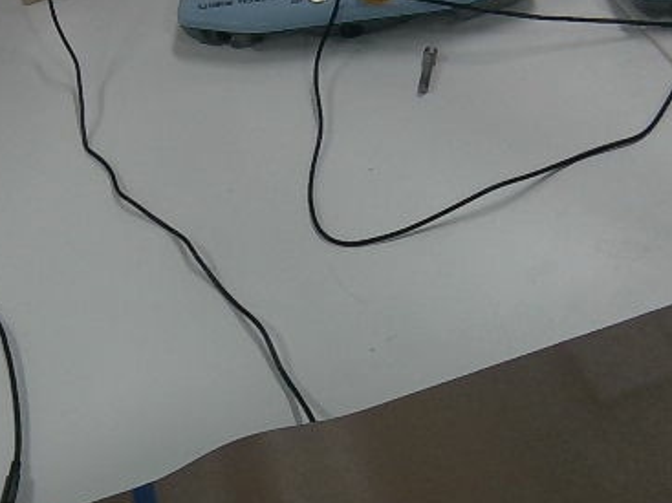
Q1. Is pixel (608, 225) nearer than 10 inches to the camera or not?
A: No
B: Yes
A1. A

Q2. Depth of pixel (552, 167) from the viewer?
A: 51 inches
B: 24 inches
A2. B

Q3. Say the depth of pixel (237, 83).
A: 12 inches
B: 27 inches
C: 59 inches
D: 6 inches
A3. B

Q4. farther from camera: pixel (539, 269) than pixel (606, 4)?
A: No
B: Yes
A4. A

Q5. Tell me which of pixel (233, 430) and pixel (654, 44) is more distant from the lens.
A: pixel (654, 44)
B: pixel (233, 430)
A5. A

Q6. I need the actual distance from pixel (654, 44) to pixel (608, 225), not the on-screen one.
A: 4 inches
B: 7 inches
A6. B

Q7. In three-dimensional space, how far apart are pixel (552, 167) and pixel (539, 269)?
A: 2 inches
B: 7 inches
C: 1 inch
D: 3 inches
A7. D

